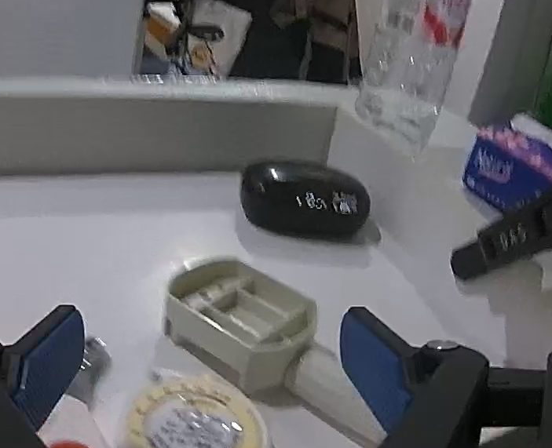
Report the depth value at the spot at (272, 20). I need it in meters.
Approximately 1.184 meters.
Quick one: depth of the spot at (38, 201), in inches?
Approximately 11.7 inches.
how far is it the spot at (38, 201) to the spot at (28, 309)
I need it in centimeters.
Approximately 8.8 centimeters.
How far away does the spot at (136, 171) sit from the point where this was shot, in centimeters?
Approximately 34.9 centimeters.
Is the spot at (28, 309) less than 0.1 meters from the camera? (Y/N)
N.
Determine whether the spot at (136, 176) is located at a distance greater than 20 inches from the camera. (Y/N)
N.
